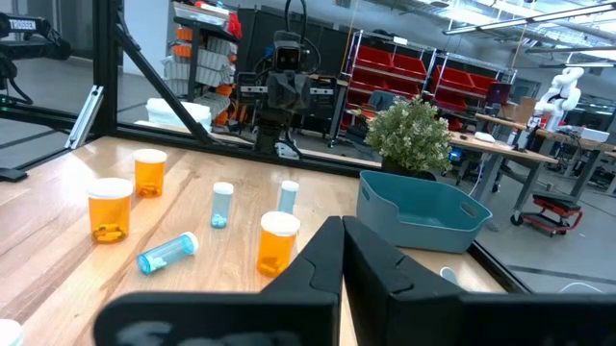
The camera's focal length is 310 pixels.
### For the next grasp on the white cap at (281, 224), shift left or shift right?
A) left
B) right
A)

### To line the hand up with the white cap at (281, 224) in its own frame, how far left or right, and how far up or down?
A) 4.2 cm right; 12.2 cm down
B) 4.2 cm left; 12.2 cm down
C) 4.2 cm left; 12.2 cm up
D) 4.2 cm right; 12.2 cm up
B)

